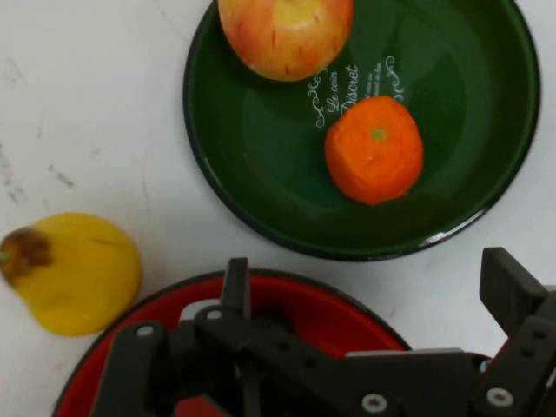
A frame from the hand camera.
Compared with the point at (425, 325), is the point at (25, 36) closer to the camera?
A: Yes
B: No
B

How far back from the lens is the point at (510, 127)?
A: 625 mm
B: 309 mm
B

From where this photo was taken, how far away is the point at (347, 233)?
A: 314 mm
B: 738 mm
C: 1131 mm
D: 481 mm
A

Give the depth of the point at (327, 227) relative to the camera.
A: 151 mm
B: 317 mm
B

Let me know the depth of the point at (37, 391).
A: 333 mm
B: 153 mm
A

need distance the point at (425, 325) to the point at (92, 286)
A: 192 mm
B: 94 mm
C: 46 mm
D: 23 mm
A

